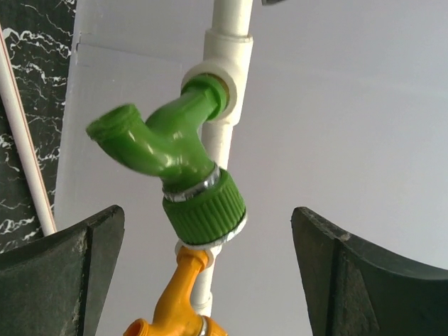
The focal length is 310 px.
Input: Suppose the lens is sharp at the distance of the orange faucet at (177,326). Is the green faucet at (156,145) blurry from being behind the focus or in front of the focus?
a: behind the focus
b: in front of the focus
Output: b
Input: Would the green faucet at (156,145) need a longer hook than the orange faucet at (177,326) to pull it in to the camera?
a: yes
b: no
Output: b
